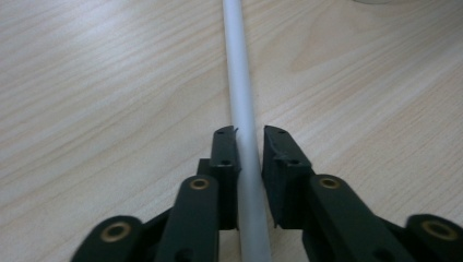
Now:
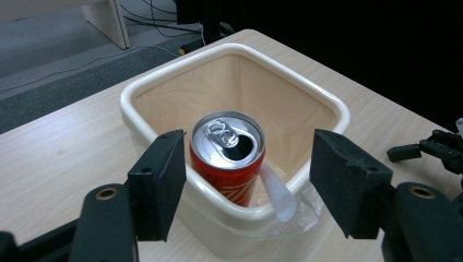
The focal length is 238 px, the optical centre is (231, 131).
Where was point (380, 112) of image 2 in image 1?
out of view
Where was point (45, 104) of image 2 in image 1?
out of view
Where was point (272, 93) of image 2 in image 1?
out of view
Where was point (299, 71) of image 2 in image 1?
out of view
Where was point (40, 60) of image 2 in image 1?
out of view
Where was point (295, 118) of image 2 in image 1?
out of view
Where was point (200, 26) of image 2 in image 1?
out of view
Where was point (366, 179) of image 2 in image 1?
on the gripper
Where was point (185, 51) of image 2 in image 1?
out of view
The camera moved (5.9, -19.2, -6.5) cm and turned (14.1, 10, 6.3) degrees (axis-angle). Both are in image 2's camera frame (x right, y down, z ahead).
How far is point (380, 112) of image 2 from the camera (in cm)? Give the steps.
Match in image 1: out of view, so can't triangulate
Depth by eye ≈ 44.1 cm
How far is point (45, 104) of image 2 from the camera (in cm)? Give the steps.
Match in image 1: out of view, so can't triangulate
Depth by eye ≈ 121.6 cm
